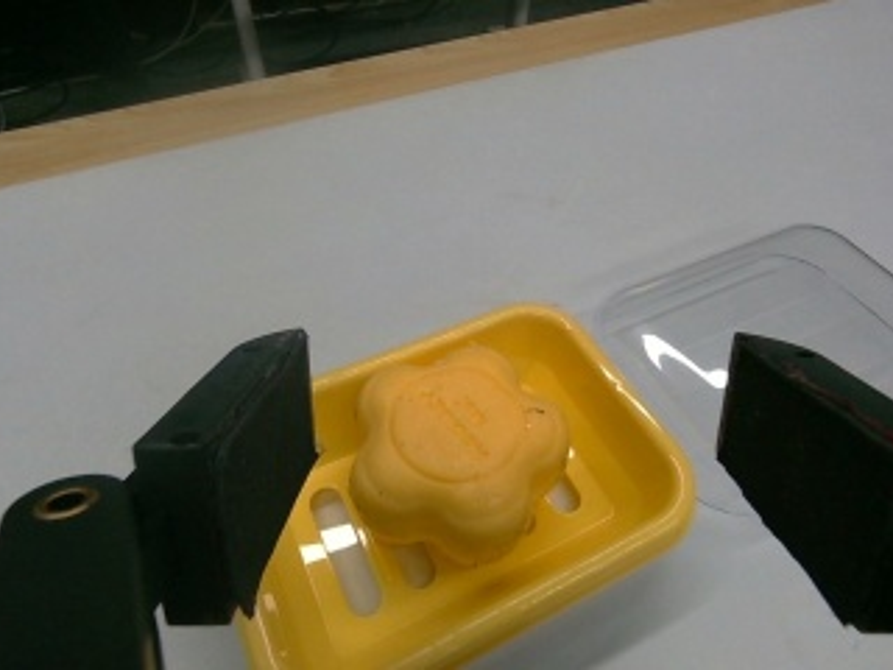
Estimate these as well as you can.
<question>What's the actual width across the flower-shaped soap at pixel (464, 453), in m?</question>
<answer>About 0.056 meters.</answer>
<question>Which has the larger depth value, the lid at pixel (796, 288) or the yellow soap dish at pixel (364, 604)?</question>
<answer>Probably the lid.</answer>
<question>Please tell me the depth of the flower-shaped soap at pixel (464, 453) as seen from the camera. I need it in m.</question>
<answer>The camera is 0.165 meters from the flower-shaped soap at pixel (464, 453).</answer>
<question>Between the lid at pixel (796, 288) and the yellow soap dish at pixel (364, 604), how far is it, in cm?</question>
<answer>Roughly 22.8 centimeters.</answer>
